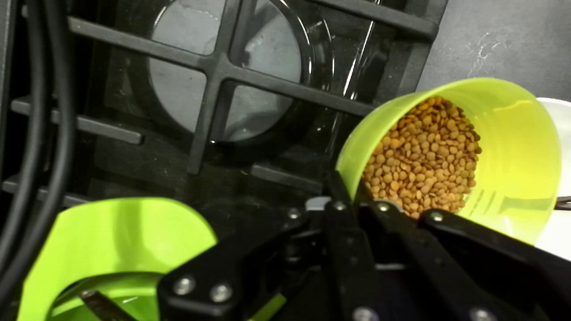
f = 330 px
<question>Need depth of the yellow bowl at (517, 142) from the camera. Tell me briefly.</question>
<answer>18.2 centimeters from the camera.</answer>
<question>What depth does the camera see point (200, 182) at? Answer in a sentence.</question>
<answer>That's 30.2 centimeters.</answer>
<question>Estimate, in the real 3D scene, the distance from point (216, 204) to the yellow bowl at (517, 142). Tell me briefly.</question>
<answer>Straight line: 23.7 centimeters.</answer>
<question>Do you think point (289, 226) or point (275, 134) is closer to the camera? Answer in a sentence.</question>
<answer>Point (289, 226) is nearer.</answer>
